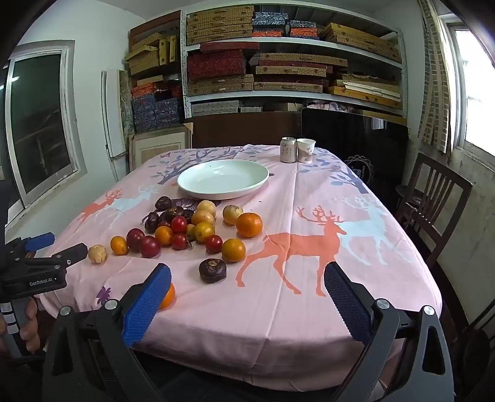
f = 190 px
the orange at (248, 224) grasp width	4.7 cm.
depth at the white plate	56.5 cm.
